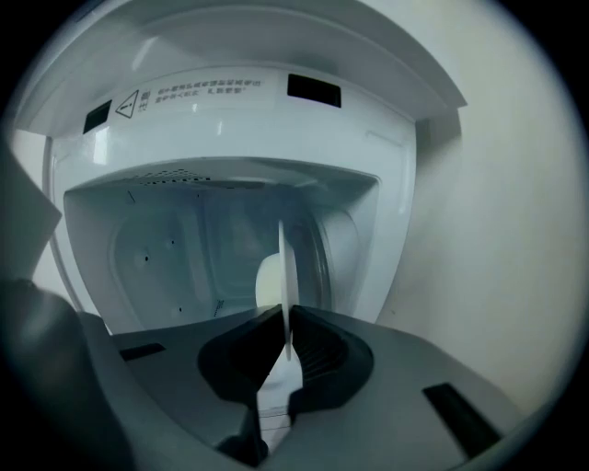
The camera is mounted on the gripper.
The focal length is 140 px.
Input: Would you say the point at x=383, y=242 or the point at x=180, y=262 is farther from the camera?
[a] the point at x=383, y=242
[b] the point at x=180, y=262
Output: [b]
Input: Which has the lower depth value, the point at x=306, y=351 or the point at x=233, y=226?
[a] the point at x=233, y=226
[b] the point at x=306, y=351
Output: [b]
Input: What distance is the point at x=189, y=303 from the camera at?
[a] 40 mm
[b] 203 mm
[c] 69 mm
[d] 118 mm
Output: [b]
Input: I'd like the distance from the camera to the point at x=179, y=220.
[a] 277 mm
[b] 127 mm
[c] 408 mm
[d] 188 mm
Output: [d]
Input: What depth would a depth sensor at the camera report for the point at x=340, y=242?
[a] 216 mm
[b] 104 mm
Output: [b]
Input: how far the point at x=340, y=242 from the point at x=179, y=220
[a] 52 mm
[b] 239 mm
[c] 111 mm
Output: [b]
